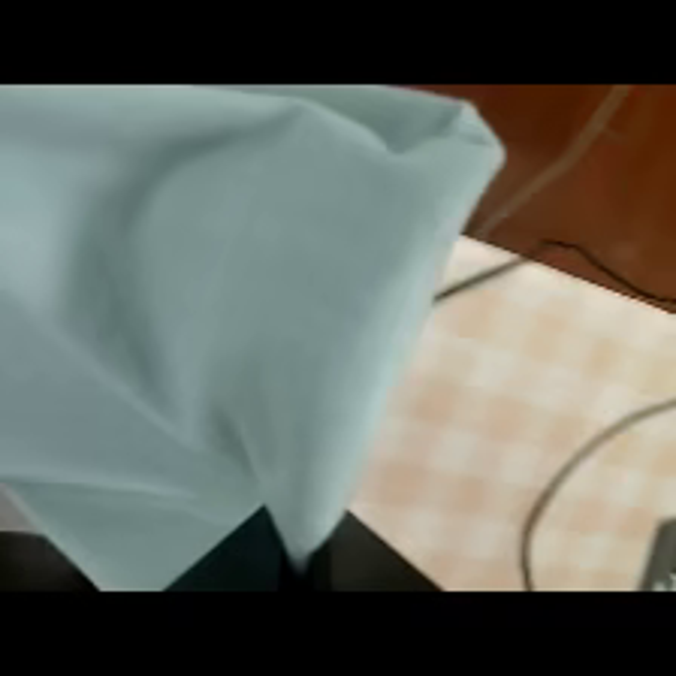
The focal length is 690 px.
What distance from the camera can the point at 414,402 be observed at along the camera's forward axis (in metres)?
0.490

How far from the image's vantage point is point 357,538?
0.158m

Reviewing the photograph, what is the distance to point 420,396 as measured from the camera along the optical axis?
490 mm

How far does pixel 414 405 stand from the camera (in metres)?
0.490
